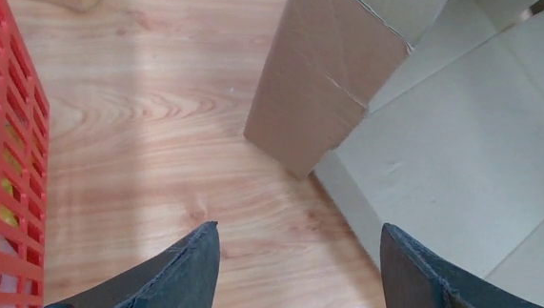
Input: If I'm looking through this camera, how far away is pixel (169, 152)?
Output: 336 millimetres
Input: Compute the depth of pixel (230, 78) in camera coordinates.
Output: 366 millimetres
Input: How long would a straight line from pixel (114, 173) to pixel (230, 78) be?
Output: 124 millimetres
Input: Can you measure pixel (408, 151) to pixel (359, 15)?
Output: 227 millimetres
